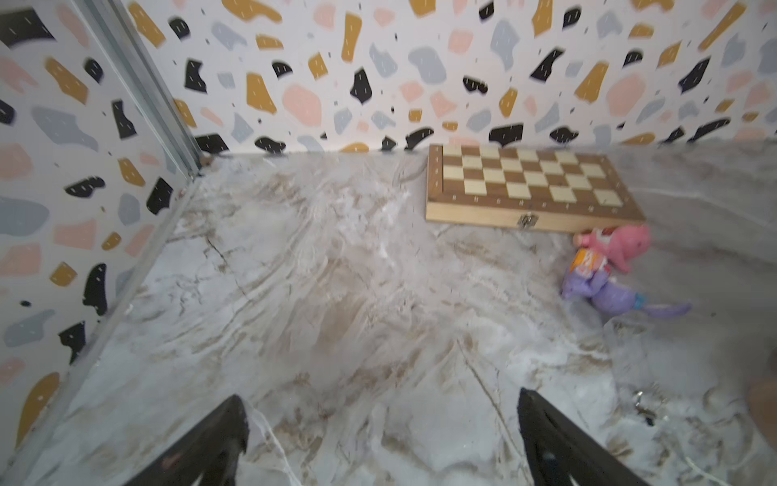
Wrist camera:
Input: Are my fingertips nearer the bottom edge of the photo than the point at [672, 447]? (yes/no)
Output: no
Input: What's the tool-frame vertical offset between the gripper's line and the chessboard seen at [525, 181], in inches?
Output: up 0.4
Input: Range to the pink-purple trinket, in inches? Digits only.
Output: 9.8
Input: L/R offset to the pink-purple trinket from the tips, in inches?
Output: right 7.8
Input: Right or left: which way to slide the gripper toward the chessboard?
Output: right
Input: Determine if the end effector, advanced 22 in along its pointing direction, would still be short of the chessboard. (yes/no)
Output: no
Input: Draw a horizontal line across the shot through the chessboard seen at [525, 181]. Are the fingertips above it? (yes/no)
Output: no
